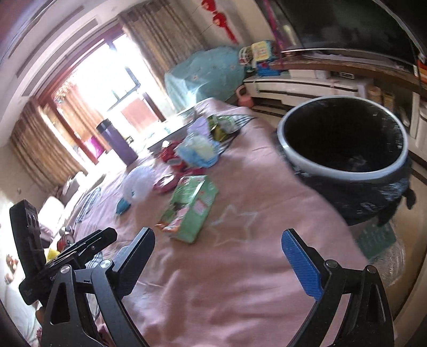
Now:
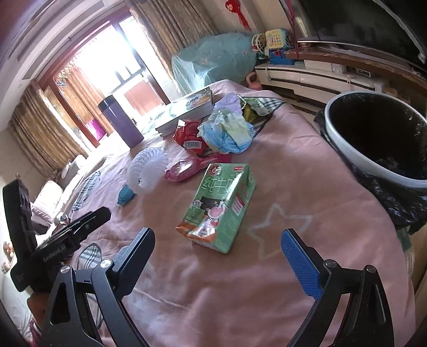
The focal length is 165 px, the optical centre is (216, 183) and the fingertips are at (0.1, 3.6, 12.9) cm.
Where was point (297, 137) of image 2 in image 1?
[255, 149]
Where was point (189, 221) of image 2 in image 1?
[165, 220]
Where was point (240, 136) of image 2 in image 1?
[207, 154]
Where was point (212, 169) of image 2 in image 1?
[183, 181]
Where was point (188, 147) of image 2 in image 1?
[171, 164]
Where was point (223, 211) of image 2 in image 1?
[186, 211]
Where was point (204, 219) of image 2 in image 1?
[174, 218]
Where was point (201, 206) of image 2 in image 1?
[173, 209]
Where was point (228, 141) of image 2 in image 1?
[198, 158]
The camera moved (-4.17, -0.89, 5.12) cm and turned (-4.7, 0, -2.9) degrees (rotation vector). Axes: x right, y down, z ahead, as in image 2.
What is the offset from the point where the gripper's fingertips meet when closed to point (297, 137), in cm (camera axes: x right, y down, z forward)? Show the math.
Same point in image 1: (255, 149)
Lens distortion: too large to triangulate
Depth ≈ 18.8 cm
Right of the camera ≈ 10.4 cm
Down from the camera ≈ -6.0 cm
From the fingertips = (right, down, depth) − fingertips = (10.4, -6.0, 18.8) − (0.1, 3.6, 12.9) = (10.3, -9.6, 5.9) cm
Is that point where the fingertips would close? no
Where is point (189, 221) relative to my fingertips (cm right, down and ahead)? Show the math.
Same point in image 1: (165, 220)
Lens distortion: too large to triangulate
Depth ≈ 15.1 cm
Right of the camera ≈ -2.6 cm
Down from the camera ≈ 3.6 cm
From the fingertips = (right, down, depth) − fingertips = (-2.6, 3.6, 15.1) − (0.1, 3.6, 12.9) = (-2.7, 0.0, 2.2) cm
Is that point where the fingertips would close? no
